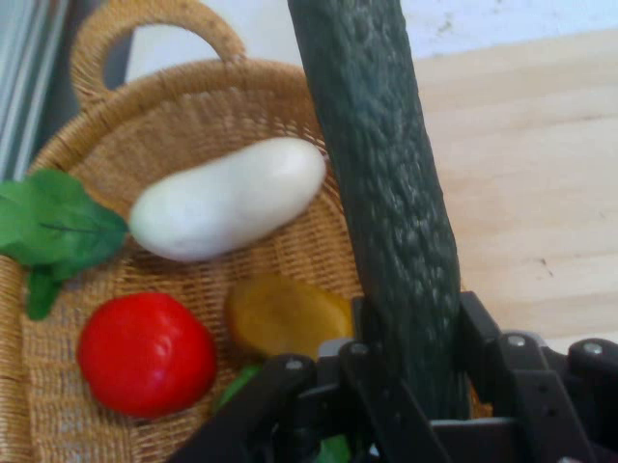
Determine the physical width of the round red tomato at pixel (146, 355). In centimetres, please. roughly 7.3 centimetres
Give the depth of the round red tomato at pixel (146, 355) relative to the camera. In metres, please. Estimated at 0.320 metres.
